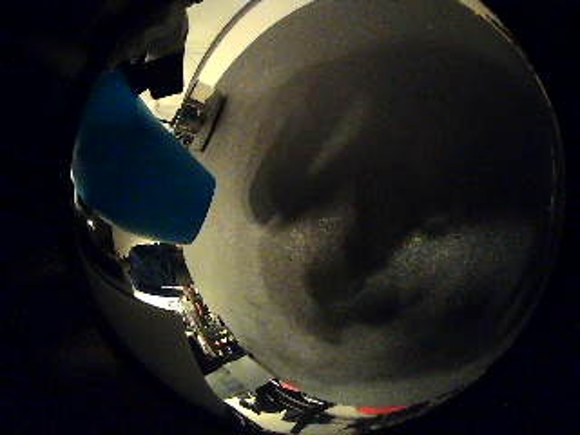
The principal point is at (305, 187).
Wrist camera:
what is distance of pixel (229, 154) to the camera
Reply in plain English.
It's about 16.3 cm away.
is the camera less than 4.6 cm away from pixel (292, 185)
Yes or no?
No.
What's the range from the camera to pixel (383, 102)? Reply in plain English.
The camera is 6.7 cm from pixel (383, 102).
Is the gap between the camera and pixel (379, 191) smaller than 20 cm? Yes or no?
Yes.
